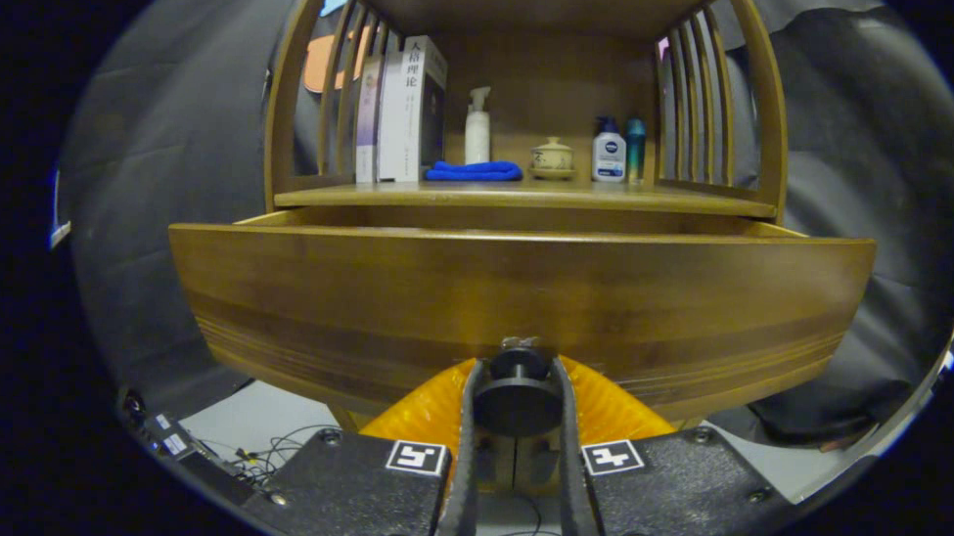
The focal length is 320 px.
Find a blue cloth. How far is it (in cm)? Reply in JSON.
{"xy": [498, 169], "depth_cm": 52.2}
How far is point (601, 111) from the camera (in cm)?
62.1
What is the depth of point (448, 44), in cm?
56.3
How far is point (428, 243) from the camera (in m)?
0.126
